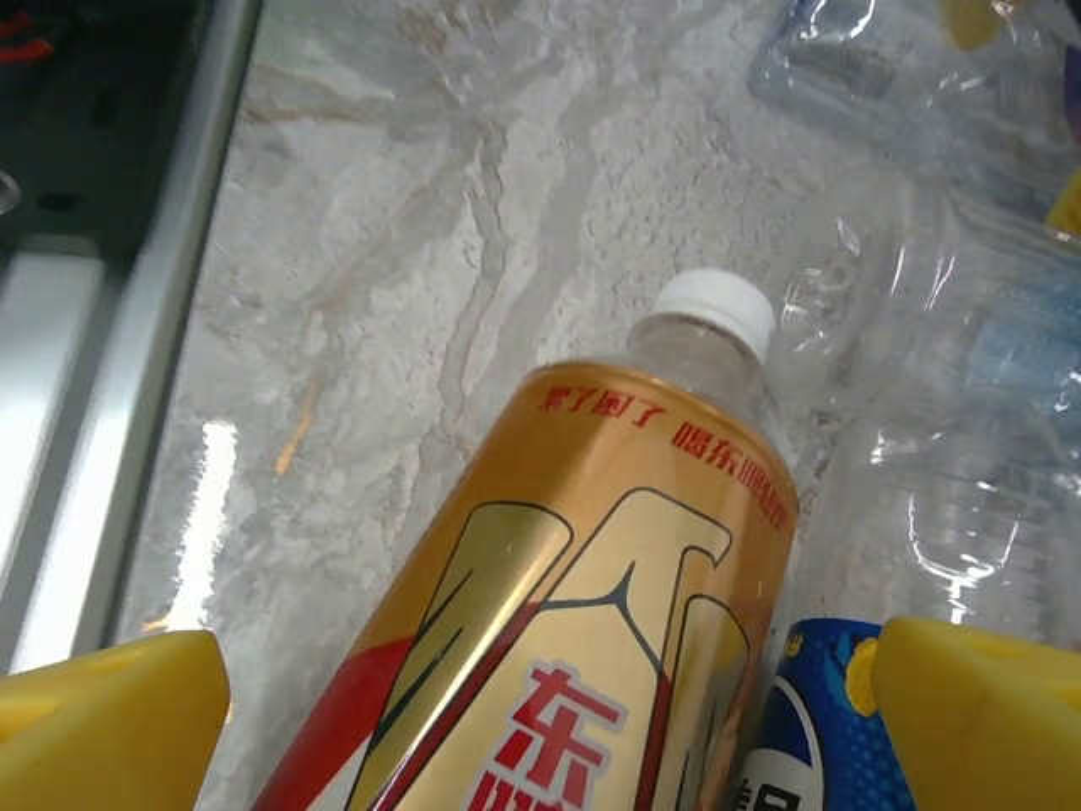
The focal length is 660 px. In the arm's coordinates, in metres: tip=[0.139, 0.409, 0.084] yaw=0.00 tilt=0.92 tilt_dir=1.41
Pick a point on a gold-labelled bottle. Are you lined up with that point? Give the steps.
Gold-labelled bottle: pixel (575, 627)
Spot straight below the gripper: (549, 656)
Error right in the picture ≈ 0.004 m
Error up in the picture ≈ 0.004 m
Picture right, in the arm's axes = (cos(yaw), sin(yaw)) = (cos(0.00), sin(0.00)) = (1.000, 0.000)
Picture up, in the arm's axes = (-sin(yaw), cos(yaw)) = (0.000, 1.000)
Move = error right × picture right + error up × picture up = 0.004 × (1.000, 0.000) + 0.004 × (0.000, 1.000) = (0.004, 0.004) m
New position = tip + move = (0.139, 0.409) + (0.004, 0.004) = (0.143, 0.413) m
Length of the move = √(0.004² + 0.004²) = 0.006 m
Lined up (within 0.02 m)? 0.006 < 0.02, so yes
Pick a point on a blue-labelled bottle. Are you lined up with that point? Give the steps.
Blue-labelled bottle: pixel (820, 744)
Spot straight below the gripper: (549, 656)
Error right in the picture ≈ 0.051 m
Error up in the picture ≈ -0.013 m
Picture right, in the arm's axes = (cos(yaw), sin(yaw)) = (cos(0.00), sin(0.00)) = (1.000, 0.000)
Picture up, in the arm's axes = (-sin(yaw), cos(yaw)) = (0.000, 1.000)
Move = error right × picture right + error up × picture up = 0.051 × (1.000, 0.000) + (-0.013) × (0.000, 1.000) = (0.051, -0.013) m
New position = tip + move = (0.139, 0.409) + (0.051, -0.013) = (0.190, 0.396) m
Length of the move = √(0.051² + (-0.013)²) = 0.053 m
Lined up (within 0.02 m)? 0.053 ≥ 0.02, so no
